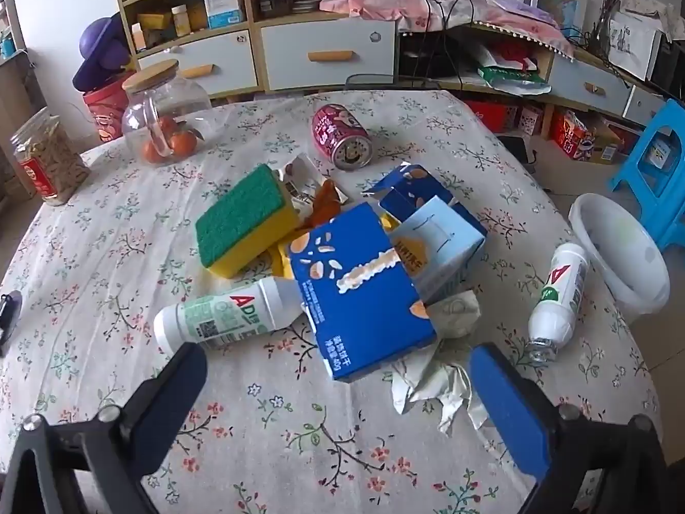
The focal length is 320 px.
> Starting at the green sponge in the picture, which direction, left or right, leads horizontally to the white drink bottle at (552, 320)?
right
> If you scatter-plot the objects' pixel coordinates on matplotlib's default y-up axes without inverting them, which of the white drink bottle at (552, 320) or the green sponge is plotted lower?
the green sponge
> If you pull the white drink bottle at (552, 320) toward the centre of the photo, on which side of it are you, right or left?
left
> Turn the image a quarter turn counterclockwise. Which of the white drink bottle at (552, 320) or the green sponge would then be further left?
the green sponge
